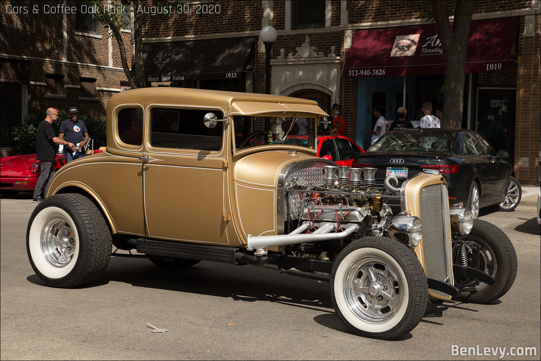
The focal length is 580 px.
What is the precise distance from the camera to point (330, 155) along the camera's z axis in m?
12.3

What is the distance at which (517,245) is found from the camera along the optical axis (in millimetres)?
8820

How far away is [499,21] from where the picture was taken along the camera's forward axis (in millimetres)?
16594

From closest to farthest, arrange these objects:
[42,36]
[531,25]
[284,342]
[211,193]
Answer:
1. [284,342]
2. [211,193]
3. [531,25]
4. [42,36]

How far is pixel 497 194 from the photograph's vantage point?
11.5m

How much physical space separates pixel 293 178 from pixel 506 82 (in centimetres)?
1393

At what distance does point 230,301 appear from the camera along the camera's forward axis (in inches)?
223

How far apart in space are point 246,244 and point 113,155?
5.78ft

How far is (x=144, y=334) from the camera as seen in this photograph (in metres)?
4.67

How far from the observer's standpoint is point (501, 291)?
5.52 m

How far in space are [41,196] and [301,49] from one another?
33.6 ft

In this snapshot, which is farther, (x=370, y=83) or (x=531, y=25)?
(x=370, y=83)

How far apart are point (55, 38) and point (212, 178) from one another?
24673 mm

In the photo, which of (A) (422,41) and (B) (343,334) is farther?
(A) (422,41)

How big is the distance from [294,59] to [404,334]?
16434 millimetres

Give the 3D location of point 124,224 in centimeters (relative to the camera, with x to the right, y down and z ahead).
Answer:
(-152, 46, 604)

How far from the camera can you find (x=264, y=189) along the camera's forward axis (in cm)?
541

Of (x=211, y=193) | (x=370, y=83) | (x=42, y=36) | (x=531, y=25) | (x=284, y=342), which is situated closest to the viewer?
(x=284, y=342)

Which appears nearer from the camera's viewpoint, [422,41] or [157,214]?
[157,214]

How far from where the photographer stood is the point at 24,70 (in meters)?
26.0

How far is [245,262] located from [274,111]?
154cm

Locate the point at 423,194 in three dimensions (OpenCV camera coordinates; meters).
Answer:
(1.30, 0.12, 4.96)

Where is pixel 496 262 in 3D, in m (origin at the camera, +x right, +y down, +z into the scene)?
(2.14, 0.78, 5.50)
